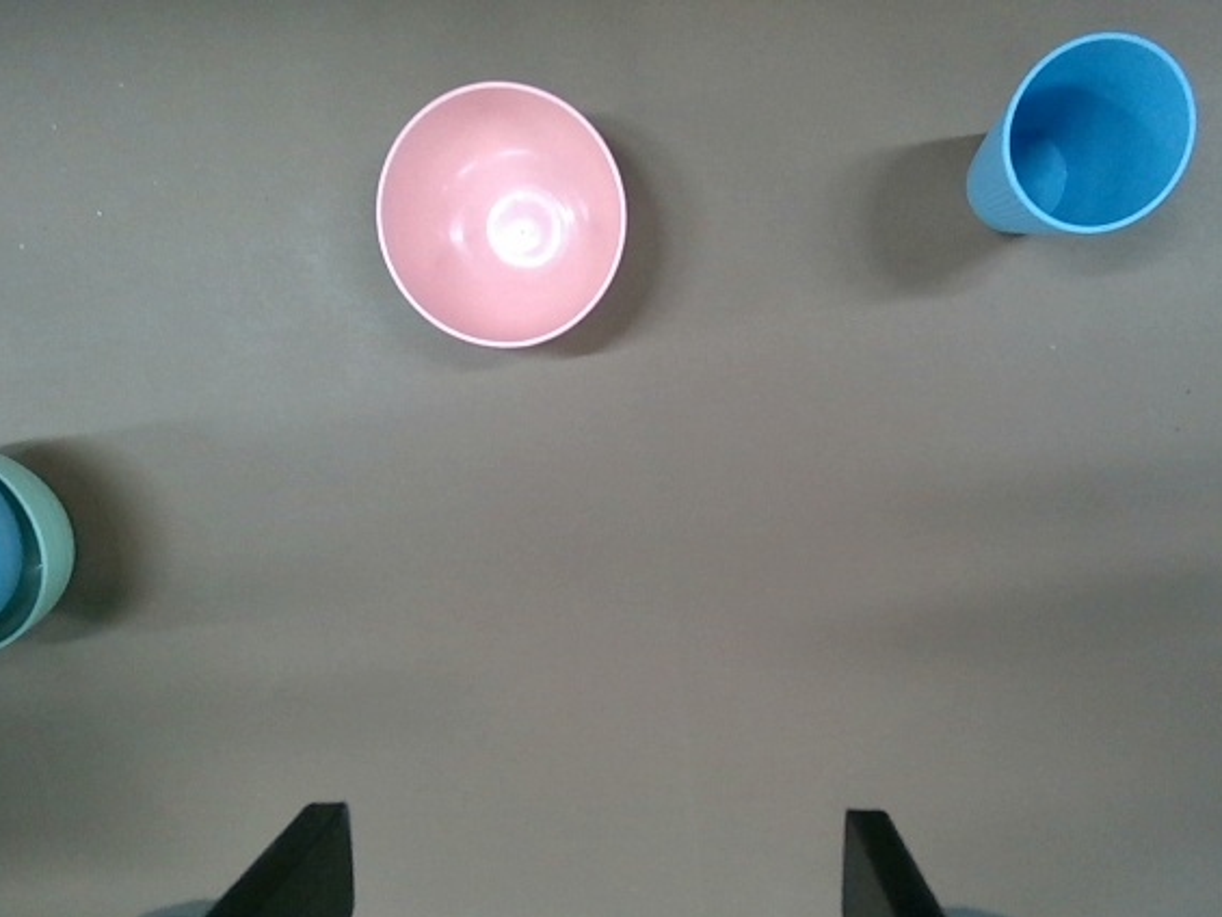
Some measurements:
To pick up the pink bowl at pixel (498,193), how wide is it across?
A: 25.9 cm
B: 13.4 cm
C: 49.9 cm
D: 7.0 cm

B

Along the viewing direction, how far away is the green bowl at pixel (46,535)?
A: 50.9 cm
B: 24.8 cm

A

